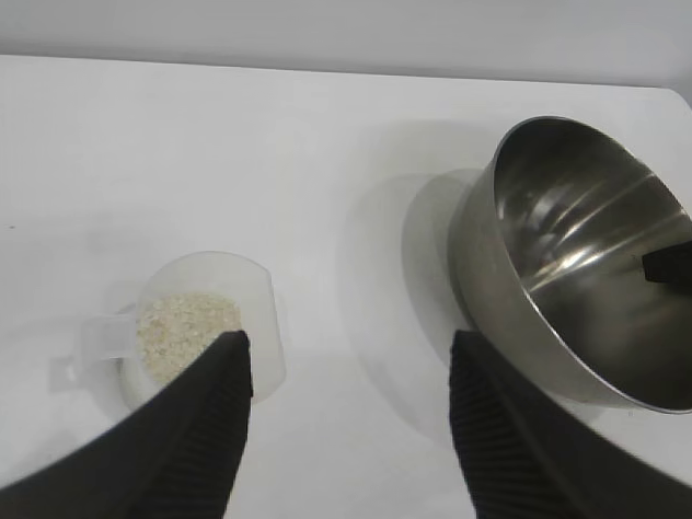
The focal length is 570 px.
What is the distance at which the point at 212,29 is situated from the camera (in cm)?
40.7

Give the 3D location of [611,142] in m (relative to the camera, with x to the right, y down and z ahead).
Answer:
(0.199, -0.087, 0.420)

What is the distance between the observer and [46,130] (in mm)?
340

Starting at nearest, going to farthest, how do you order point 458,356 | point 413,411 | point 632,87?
point 458,356
point 413,411
point 632,87

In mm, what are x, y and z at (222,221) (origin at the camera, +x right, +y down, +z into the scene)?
(-80, -25, 366)

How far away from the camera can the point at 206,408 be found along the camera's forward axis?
0.09m

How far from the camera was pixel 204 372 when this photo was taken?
99 mm

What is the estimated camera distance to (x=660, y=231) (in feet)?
1.40

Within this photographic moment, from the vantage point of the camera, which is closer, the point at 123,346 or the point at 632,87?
the point at 123,346

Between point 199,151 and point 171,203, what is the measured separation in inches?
1.90

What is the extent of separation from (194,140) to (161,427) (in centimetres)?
33.1

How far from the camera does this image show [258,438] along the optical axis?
314 mm

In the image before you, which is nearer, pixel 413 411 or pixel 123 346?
pixel 123 346

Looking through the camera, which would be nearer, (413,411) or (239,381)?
(239,381)

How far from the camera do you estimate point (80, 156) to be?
34.3 cm

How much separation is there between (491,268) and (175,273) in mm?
184

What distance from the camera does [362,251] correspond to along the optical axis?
1.338 ft

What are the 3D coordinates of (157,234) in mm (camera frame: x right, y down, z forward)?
(-113, -15, 342)

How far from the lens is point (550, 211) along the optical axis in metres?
0.46

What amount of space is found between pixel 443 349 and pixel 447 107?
9.88 inches

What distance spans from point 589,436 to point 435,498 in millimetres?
283

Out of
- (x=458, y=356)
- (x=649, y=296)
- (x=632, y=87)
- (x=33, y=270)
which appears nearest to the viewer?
(x=458, y=356)

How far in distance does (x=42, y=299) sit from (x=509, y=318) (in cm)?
25.9
